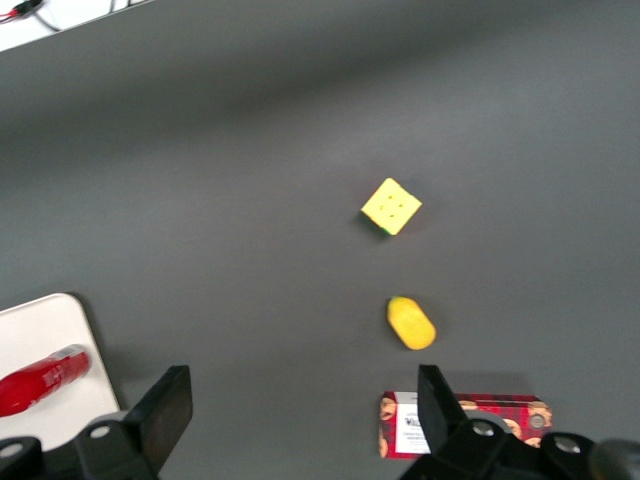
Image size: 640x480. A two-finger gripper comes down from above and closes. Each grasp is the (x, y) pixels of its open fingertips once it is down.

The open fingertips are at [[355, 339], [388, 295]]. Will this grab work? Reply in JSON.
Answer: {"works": false, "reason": "slips"}

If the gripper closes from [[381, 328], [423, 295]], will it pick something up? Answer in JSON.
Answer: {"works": true}

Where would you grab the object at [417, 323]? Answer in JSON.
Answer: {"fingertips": [[390, 333], [427, 307]]}

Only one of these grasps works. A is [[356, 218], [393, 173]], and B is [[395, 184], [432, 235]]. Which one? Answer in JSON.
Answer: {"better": "A", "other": "finger_hits_object"}

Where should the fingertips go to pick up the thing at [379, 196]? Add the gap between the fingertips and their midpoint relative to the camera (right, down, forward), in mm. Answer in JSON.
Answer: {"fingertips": [[367, 189], [408, 224]], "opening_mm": 77, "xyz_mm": [90, -47, 546]}

